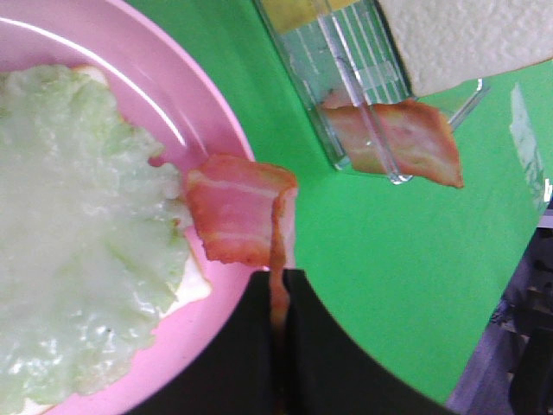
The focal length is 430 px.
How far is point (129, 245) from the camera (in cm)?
16.3
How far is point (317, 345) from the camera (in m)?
0.08
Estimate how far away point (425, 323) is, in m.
0.34
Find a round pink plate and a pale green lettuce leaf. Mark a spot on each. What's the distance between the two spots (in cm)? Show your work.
Round pink plate: at (199, 113), depth ≈ 18.9 cm
Pale green lettuce leaf: at (78, 241), depth ≈ 15.1 cm
Gap across the image ≈ 6.3 cm
Depth gap = 18.9 − 15.1 = 3.8 cm
Total distance = √(gap across the image² + depth gap²) = √(6.3² + 3.8²) = 7.4 cm
